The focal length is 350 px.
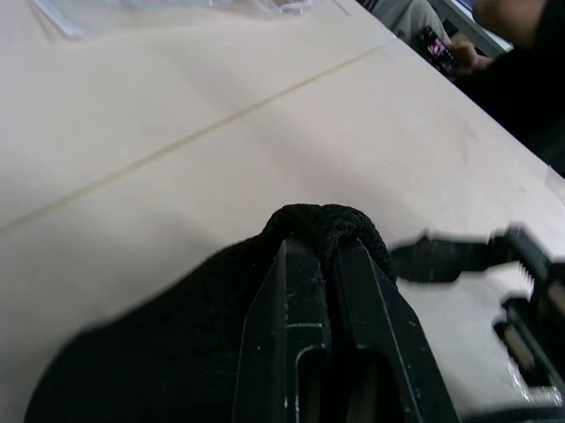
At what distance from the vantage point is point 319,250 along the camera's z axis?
75 mm

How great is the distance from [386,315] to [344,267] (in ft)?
0.042

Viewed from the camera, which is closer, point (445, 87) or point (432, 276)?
point (432, 276)

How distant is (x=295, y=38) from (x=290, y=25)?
27mm

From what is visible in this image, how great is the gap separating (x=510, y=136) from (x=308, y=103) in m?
0.421

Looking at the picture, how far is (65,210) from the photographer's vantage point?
0.185 metres

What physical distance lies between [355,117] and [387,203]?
0.114m

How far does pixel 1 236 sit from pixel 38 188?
33 millimetres

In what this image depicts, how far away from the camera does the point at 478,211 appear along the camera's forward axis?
37.8 centimetres

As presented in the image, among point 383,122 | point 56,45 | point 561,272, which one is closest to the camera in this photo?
point 561,272

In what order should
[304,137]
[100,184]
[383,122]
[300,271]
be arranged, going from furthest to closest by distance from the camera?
[383,122]
[304,137]
[100,184]
[300,271]

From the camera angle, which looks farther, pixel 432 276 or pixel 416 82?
pixel 416 82

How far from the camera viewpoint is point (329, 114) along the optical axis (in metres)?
0.356

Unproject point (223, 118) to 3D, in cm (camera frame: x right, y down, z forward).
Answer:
(-4.8, -7.7, 28.2)

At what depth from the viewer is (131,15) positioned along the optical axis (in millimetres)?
300

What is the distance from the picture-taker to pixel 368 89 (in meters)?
0.429

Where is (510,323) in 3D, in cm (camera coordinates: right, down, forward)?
(10.9, 5.3, 16.5)

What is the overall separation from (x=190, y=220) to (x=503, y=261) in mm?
171

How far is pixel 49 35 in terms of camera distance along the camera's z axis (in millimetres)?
250

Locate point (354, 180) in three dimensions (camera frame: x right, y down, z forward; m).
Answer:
(0.064, -0.030, 0.311)

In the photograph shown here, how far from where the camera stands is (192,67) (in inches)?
11.85

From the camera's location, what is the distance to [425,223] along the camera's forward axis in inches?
12.66

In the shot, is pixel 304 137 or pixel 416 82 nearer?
pixel 304 137
